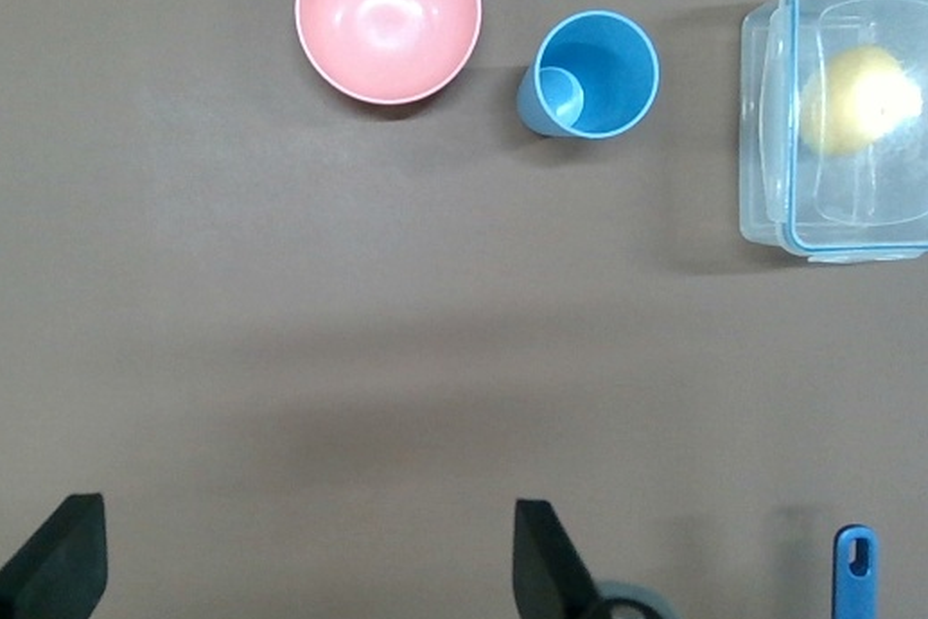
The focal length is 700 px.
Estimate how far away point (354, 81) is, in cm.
53.0
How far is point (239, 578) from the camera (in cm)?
57.9
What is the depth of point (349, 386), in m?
0.57
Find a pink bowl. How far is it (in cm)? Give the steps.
Pixel: (390, 9)
Endpoints: (295, 10), (481, 10)
Size in pixels = 481 - 295 = 186 px
Actual size ≈ 13.7 cm
Depth = focal length · actual size / size in pixels = 700 · 13.7 / 186 = 51.6 cm
